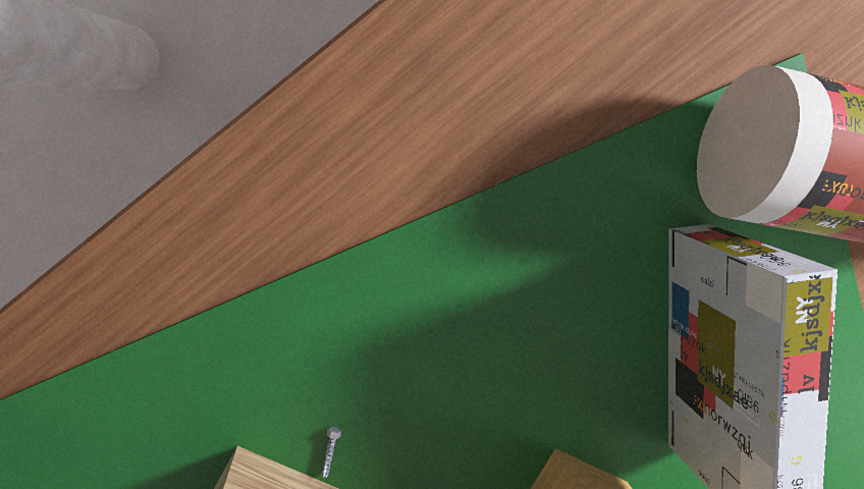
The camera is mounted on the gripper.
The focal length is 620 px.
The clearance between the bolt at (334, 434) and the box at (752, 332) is 0.178 m.
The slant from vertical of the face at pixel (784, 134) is 0°.
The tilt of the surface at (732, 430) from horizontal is 90°.
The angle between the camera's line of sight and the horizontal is 75°.
